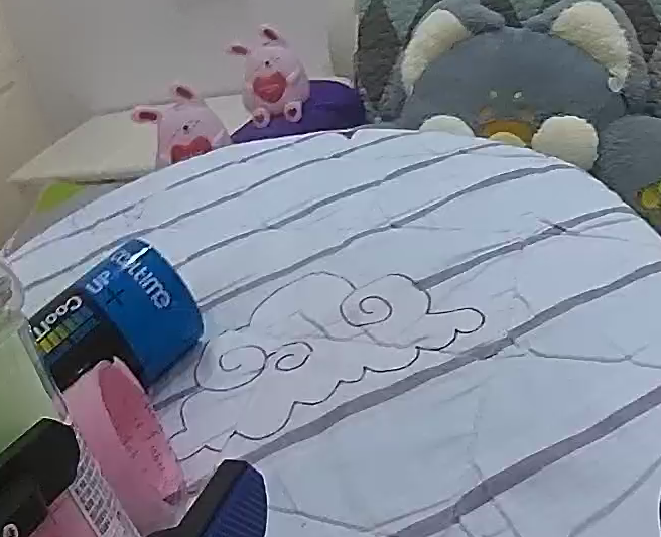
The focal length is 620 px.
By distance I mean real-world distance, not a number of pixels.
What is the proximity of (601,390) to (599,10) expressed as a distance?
2.488ft

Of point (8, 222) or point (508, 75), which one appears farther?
point (8, 222)

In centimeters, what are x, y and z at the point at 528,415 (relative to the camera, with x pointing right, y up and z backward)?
(7.5, -5.6, -22.4)

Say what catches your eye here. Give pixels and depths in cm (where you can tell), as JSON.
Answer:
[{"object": "pink cup", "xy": [135, 445]}, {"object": "striped tablecloth", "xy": [472, 326], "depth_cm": 27.6}]

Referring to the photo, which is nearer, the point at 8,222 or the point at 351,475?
the point at 351,475

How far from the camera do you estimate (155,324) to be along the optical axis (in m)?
0.290

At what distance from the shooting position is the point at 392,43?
3.363 feet

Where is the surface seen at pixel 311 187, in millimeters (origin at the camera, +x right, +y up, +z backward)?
(-14, 56, -434)

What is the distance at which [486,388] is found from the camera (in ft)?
0.796

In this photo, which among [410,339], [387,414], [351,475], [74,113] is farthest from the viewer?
[74,113]

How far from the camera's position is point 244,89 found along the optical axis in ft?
3.274

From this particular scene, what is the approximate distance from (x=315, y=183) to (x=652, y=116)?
2.069 ft

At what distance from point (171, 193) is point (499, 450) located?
1.188 feet

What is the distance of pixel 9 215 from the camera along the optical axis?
1.938 metres

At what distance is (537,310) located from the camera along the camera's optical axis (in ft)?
0.892

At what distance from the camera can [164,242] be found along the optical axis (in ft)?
1.401

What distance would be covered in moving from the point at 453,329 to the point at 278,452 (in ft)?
0.316

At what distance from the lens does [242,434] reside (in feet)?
0.851
